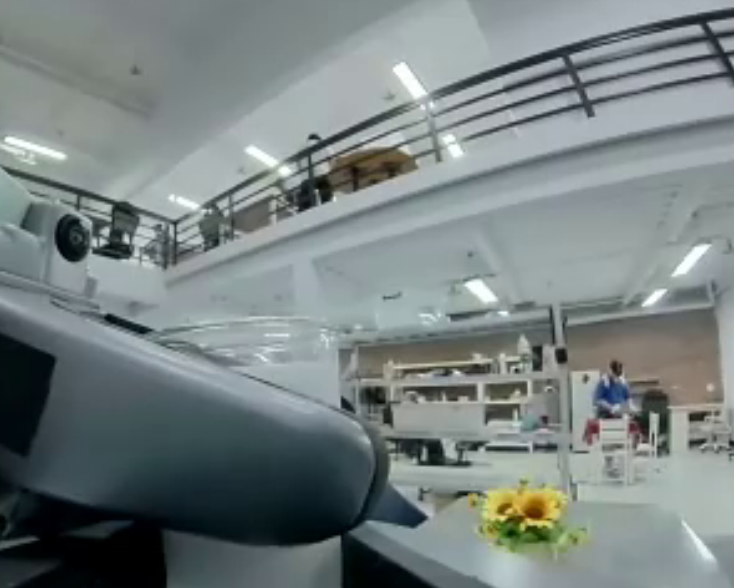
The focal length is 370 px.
* **farther from viewpoint pixel [409, 312] vs pixel [429, 73]:** Pixel [429, 73]
* **est. distance pixel [202, 168] to pixel [478, 434]:** 6.46 meters
* **pixel [478, 434] distance from lens:** 2.96 meters
* **pixel [143, 247] distance to camera:** 4.90 meters
* **distance from camera to pixel [488, 188]:** 2.91 meters
* **pixel [434, 170] camera range:** 3.04 meters
